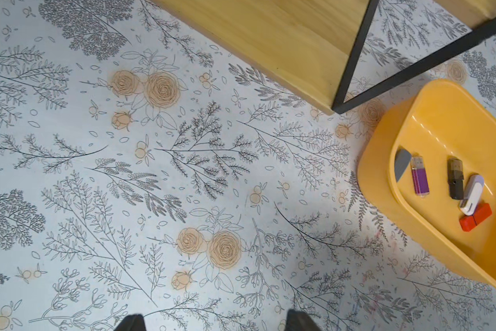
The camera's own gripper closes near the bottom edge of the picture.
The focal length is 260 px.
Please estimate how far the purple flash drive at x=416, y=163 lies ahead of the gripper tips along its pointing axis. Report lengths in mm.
257
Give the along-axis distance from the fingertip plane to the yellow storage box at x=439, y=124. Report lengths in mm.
276
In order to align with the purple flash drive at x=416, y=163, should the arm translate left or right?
right
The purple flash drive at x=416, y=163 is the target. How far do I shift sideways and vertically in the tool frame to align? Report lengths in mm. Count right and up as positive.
(278, -61)
